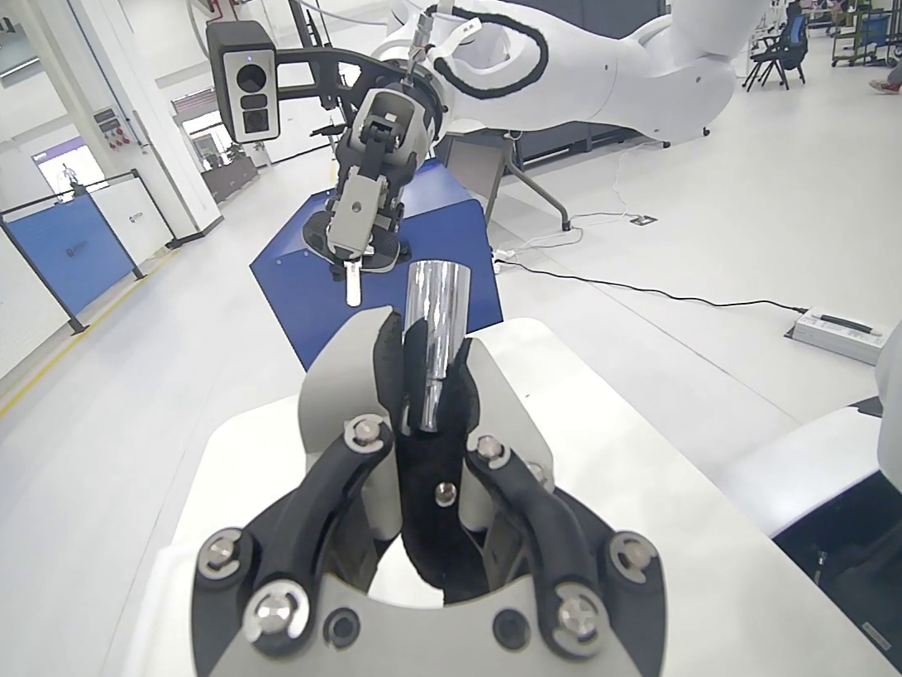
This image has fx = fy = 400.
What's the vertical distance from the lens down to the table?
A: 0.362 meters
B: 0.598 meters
A

